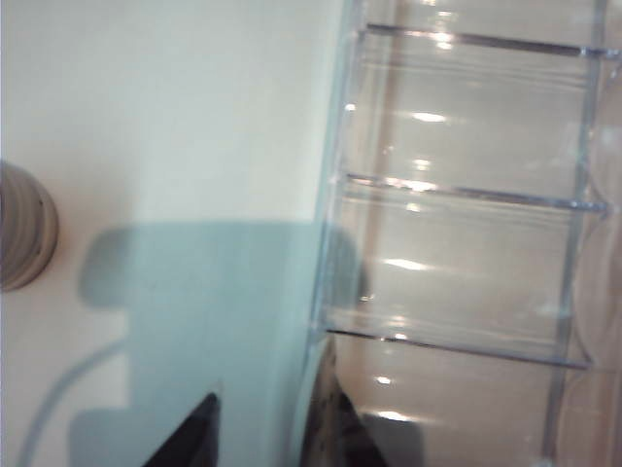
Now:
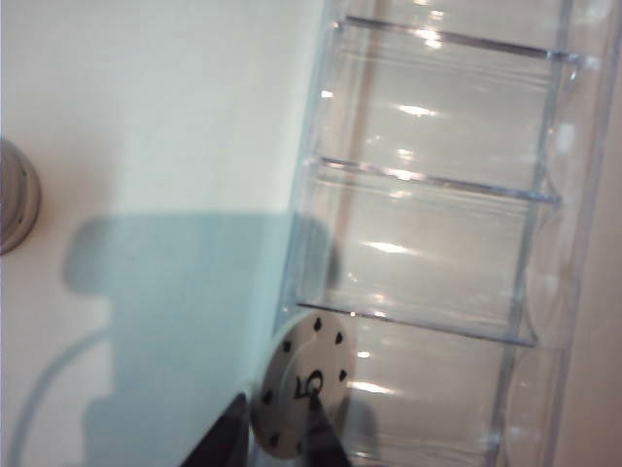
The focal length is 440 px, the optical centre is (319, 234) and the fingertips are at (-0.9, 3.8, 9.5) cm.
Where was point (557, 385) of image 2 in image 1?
[616, 411]
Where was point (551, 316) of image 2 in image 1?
[605, 335]
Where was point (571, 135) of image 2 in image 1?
[615, 137]
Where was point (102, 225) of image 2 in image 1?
[119, 236]
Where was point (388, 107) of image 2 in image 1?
[414, 117]
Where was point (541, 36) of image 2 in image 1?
[575, 33]
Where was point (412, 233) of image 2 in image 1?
[446, 250]
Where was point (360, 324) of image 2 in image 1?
[393, 349]
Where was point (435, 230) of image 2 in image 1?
[471, 244]
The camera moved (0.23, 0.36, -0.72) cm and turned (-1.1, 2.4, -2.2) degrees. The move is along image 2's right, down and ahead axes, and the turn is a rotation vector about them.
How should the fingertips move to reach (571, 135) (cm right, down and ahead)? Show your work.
Same point in image 1: (615, 137)
Lens distortion: small
Without the rotation = (615, 137) rotated by (1.1, -2.4, 2.2) degrees = (594, 142)
Parallax in x = 594 - 571 = 23 px
Pixels from centre = 594 - 319 = 275 px
Depth = (focal length * move right - pixels from centre * move ahead) / parallax = (440 * 0.23 - 275 * (-0.72)) / 23 = (101.2 - (-198)) / 23 = 299.2 / 23 = 13.0 cm
Right of the camera = (x - centre x) * depth / focal length = (571 - 319) * 13.0 / 440 = 7.4 cm
Down from the camera = (y - centre y) * depth / focal length = (135 - 234) * 13.0 / 440 = -2.9 cm
From the fingertips = (right, down, depth) - fingertips = (7.4, -2.9, 13.0) - (-0.9, 3.8, 9.5) = (8.3, -6.7, 3.5) cm
Between the fingers? no
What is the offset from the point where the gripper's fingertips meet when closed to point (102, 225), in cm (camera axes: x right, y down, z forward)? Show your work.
Same point in image 1: (119, 236)
Lens distortion: small
Without the rotation = (119, 236) rotated by (1.1, -2.4, 2.2) degrees = (96, 219)
Parallax in x = 96 - 102 = -6 px, too small to triangulate
Depth by eye ~ 13.9 cm
Right of the camera = (x - centre x) * depth / focal length = (102 - 319) * 13.9 / 440 = -6.9 cm
Down from the camera = (y - centre y) * depth / focal length = (225 - 234) * 13.9 / 440 = -0.3 cm
From the fingertips = (right, down, depth) - fingertips = (-6.9, -0.3, 13.9) - (-0.9, 3.8, 9.5) = (-6.0, -4.1, 4.4) cm
Between the fingers? no
